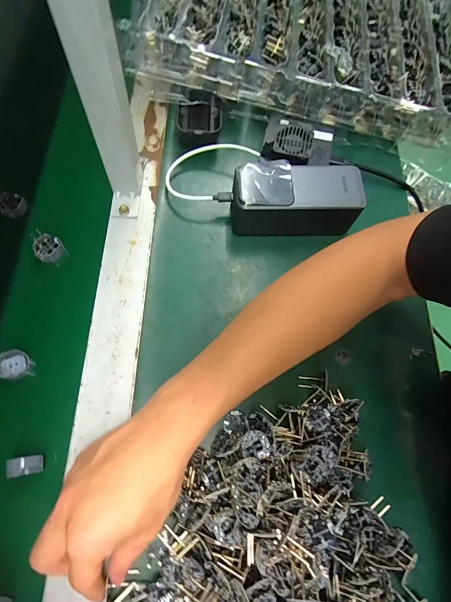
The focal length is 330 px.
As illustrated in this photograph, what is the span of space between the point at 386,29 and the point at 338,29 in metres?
0.066

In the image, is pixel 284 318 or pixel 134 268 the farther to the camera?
pixel 134 268

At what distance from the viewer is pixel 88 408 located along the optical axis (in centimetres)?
28.8

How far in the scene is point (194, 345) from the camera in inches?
12.48

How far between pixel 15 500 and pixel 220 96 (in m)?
0.460

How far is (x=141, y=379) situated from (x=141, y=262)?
0.123m

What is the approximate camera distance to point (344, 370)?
32.2cm

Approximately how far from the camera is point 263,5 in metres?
0.423

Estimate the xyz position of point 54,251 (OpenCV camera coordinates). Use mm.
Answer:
(-184, -53, 347)

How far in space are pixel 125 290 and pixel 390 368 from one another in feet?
0.899

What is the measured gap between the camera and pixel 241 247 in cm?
36.3

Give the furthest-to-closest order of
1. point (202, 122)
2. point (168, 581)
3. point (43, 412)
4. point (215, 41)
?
1. point (202, 122)
2. point (215, 41)
3. point (43, 412)
4. point (168, 581)

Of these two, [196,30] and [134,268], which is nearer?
[134,268]

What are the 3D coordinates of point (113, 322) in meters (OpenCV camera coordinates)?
(-0.112, 0.022, 0.319)

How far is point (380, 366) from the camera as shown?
321mm

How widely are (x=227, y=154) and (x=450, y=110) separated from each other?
0.263 meters

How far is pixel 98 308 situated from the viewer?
0.324m

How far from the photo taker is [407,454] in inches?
11.81

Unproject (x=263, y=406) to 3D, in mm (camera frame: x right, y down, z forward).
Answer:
(35, 99, 301)

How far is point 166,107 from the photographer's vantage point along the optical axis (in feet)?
1.364

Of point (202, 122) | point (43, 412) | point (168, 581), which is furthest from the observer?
point (202, 122)

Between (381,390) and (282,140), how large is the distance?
10.92 inches

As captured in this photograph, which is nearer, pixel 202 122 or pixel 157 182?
pixel 157 182
